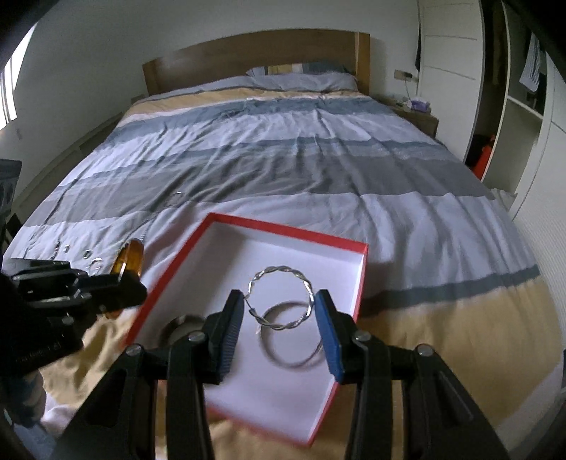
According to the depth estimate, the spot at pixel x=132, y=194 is 0.411 m from the camera.
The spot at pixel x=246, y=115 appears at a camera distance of 0.761 m.
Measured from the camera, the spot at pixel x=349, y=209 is 0.311 m away.
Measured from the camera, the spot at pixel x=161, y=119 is 0.961 m away.
